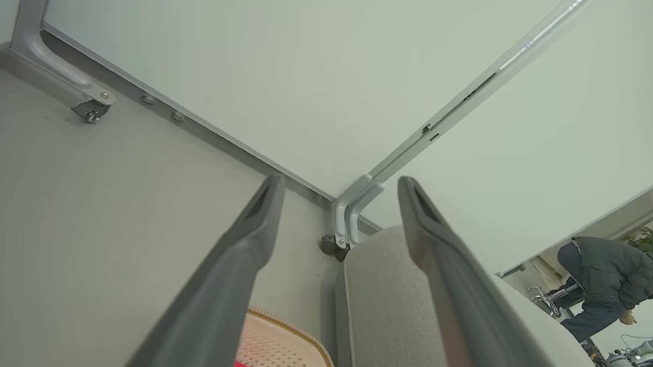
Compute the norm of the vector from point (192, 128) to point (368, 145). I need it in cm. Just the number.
55.4
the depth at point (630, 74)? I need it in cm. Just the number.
77.2
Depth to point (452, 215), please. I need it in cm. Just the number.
112.3
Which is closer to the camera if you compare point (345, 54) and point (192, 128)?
point (345, 54)
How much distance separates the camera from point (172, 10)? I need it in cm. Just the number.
61.9
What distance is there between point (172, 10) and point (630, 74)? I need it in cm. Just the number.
129.4
